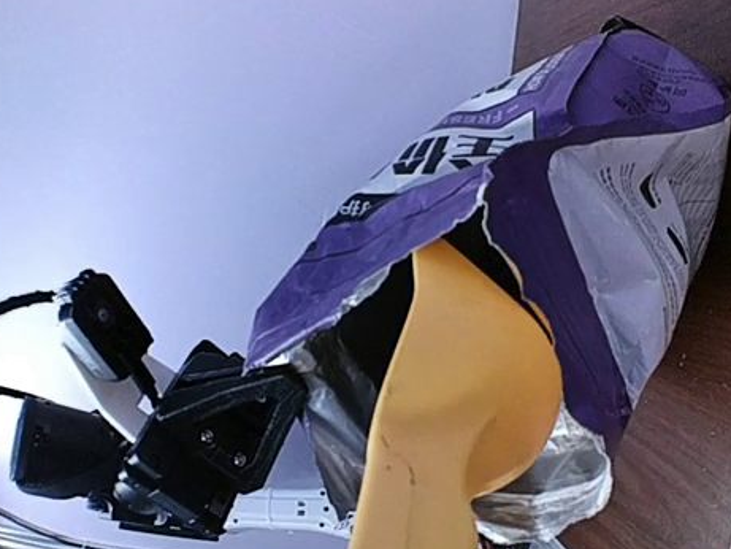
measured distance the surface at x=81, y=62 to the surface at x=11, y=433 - 21.1 in
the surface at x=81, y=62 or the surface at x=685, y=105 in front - the surface at x=685, y=105
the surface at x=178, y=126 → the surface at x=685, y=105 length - 23.9 in
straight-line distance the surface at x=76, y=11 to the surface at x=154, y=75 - 6.4 in
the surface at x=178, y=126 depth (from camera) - 26.2 in
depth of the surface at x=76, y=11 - 24.4 in
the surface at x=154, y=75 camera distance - 25.7 in
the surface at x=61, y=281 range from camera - 25.9 in
